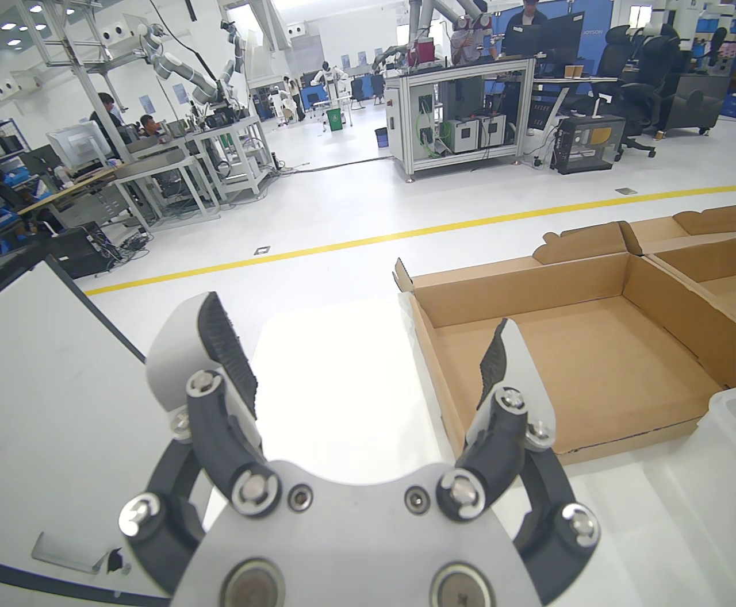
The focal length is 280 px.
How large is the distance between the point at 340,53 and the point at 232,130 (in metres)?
3.861

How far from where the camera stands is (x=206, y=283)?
208.2 centimetres

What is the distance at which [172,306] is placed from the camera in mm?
1937

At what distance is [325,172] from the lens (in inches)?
145.59

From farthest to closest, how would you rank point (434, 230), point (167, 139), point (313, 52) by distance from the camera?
point (313, 52)
point (167, 139)
point (434, 230)

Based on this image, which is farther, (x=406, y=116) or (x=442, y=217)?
(x=406, y=116)

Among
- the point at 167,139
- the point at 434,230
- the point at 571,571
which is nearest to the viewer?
the point at 571,571

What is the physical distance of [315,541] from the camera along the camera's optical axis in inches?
2.05

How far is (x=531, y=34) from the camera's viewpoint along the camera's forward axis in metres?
2.397

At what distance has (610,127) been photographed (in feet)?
7.783

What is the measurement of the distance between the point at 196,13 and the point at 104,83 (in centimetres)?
184.7

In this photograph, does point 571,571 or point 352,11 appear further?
point 352,11

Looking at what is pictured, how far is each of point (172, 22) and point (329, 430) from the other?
632.5 cm

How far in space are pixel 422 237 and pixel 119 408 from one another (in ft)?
6.265

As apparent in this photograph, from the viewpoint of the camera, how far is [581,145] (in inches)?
94.64

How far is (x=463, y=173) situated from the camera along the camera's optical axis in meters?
2.802

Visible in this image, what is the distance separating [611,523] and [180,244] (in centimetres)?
338.5

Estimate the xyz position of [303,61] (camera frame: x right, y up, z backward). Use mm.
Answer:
(-1127, 5072, -5446)

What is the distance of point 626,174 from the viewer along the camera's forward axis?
89.47 inches

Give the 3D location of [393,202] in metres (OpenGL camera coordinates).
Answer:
(0.338, 0.980, -2.579)

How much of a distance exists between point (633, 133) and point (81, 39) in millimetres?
6320

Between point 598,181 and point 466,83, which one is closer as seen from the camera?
point 598,181

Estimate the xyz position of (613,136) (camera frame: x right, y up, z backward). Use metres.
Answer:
(2.435, 1.624, -2.411)
